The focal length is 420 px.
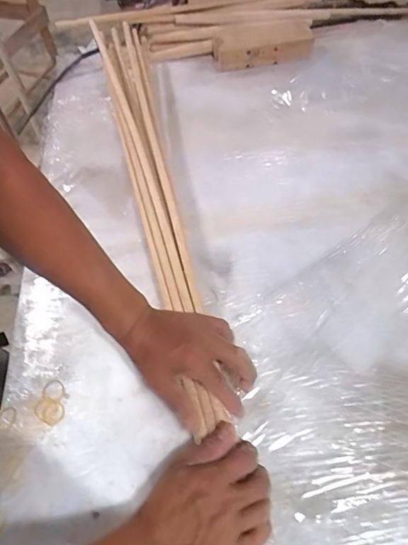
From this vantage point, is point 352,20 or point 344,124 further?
point 352,20

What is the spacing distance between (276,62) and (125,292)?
0.677 metres

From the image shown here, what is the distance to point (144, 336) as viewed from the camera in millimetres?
480

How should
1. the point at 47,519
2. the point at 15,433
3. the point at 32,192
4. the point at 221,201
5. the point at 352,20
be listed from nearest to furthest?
1. the point at 32,192
2. the point at 47,519
3. the point at 15,433
4. the point at 221,201
5. the point at 352,20

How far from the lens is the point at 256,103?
34.10 inches

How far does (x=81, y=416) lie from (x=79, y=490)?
0.273 ft

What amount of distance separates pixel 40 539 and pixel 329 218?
1.895 ft

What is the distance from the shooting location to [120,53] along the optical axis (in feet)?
2.773

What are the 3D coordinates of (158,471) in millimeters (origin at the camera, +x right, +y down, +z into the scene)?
(-53, 231, 485)

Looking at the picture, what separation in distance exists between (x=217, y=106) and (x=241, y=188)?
0.844 feet

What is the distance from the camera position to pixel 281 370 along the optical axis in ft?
1.778

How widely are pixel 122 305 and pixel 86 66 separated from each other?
0.731 metres

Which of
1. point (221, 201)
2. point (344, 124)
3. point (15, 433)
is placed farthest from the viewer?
point (344, 124)

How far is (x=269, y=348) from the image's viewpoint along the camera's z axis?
21.99 inches

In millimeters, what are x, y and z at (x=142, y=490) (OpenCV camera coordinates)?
(-70, 248, 477)

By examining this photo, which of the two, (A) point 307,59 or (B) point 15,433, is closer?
(B) point 15,433

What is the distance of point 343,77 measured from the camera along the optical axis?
88.5 cm

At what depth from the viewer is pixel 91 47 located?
0.987 m

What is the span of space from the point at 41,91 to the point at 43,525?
7.212 feet

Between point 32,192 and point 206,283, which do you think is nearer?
point 32,192

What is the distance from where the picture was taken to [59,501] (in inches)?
18.77

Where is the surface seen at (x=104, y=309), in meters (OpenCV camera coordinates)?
(-0.114, 0.042, 0.478)

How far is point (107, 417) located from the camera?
1.716 ft
